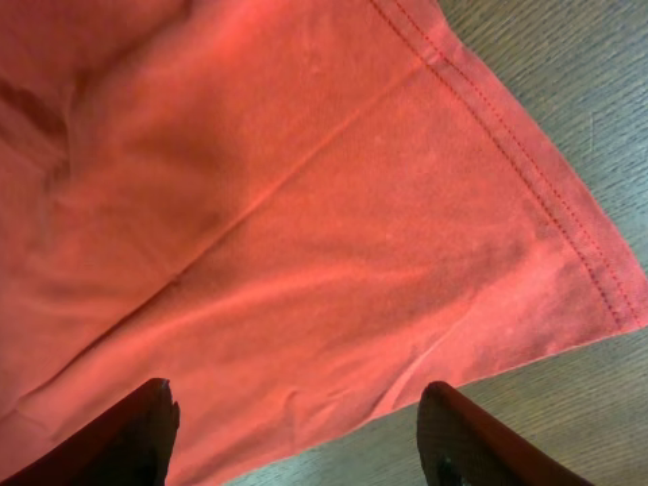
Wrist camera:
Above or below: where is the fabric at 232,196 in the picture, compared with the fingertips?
above

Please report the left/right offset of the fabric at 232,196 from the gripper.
2.8 cm to the left

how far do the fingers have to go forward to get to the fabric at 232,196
10.7 cm

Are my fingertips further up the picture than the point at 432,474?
yes

